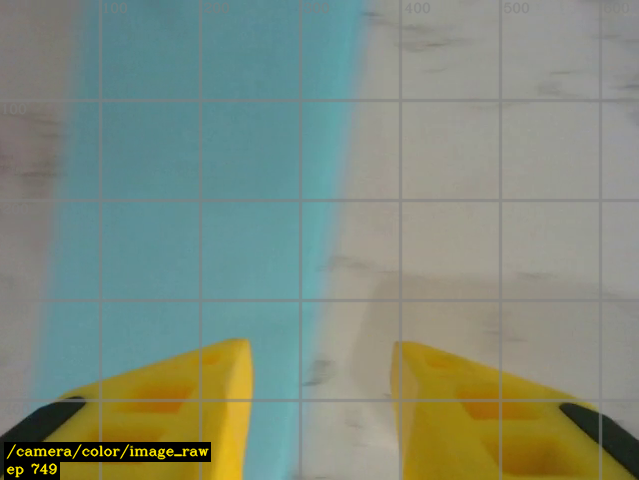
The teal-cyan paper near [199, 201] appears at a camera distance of 140 mm.
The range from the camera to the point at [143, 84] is 143 mm.
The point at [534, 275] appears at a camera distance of 110 mm.
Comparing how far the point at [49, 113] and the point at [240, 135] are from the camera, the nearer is the point at [240, 135].
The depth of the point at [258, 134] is 131 mm.
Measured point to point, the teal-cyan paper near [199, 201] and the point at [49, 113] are 79 mm apart.
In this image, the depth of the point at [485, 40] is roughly 108 mm.
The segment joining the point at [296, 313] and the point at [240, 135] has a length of 63 mm.
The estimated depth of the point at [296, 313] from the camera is 133 mm.
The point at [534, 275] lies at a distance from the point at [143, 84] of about 146 mm.
